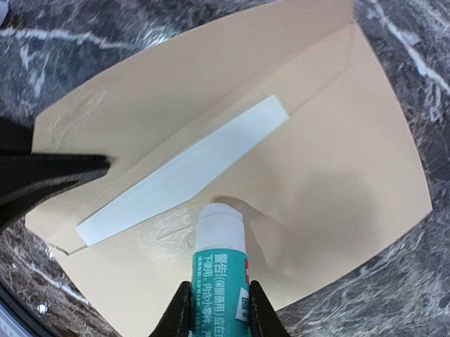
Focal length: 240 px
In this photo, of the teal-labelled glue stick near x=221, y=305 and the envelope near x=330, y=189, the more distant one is the envelope.
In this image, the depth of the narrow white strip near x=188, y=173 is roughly 11 centimeters.
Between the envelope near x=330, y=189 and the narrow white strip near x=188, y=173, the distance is 7 centimeters.
